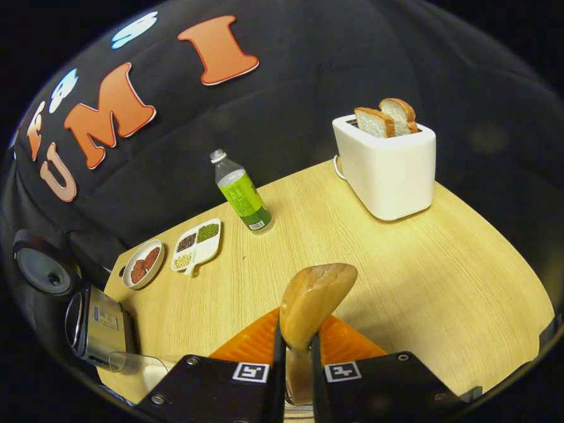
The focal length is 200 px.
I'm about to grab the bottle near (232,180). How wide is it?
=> That'd be about 6.0 centimetres.
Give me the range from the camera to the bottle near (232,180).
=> 35.0 centimetres from the camera.
